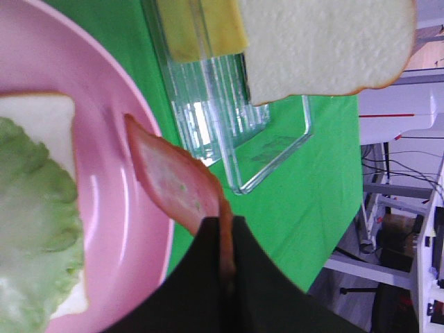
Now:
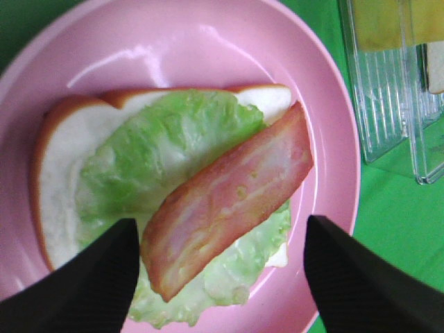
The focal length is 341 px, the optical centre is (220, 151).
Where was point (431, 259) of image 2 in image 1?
hidden
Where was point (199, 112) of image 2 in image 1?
out of view
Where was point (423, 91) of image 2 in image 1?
[246, 103]
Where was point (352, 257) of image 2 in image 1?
on the gripper
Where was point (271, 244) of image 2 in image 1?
[56, 290]
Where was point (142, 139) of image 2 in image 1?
out of view
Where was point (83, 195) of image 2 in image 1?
out of view
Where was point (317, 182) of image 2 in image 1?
[129, 205]
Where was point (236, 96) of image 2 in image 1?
out of view
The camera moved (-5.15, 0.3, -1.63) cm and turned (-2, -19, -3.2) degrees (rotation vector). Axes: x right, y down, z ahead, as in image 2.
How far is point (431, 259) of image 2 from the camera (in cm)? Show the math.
Same point in image 1: hidden, so can't triangulate
Estimated depth ≈ 35.3 cm
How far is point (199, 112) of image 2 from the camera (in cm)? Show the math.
Same point in image 1: out of view, so can't triangulate
Estimated depth ≈ 15.6 cm
